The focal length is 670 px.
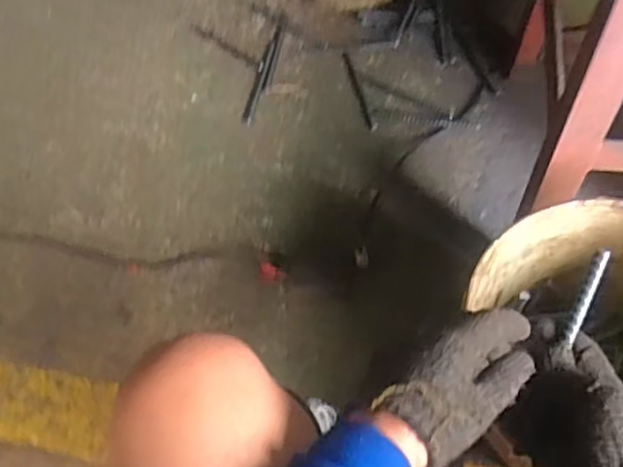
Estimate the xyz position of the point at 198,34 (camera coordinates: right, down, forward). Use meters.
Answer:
(-0.235, -0.415, 1.413)

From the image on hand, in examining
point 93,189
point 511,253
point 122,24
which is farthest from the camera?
point 122,24

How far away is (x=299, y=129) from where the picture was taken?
1251 millimetres

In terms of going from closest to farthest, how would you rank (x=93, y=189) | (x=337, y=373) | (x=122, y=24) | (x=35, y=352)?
(x=337, y=373), (x=35, y=352), (x=93, y=189), (x=122, y=24)

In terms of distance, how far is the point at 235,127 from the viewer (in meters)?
1.26

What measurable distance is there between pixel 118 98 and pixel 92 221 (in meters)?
0.28

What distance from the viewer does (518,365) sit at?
0.48 meters

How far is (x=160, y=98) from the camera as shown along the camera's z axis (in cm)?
132.2

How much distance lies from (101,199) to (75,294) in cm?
18.0

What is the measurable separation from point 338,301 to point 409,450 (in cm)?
63.7

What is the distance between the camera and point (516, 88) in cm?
118.0

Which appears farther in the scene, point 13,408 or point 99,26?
point 99,26

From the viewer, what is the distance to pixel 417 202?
3.738 feet

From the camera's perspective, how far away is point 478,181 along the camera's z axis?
1.14 meters

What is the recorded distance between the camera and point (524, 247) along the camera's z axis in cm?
79.3

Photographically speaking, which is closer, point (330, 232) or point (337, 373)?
point (337, 373)

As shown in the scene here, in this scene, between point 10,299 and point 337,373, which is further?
point 10,299

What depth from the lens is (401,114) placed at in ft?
4.04

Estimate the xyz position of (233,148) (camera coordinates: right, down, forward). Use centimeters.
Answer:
(-14.4, -15.7, 124.6)

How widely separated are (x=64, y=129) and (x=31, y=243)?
249mm

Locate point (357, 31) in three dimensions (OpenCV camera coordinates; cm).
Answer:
(9.1, -40.0, 132.2)

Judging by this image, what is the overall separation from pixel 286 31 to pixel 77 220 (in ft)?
1.81

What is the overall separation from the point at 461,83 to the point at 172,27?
62.4 centimetres
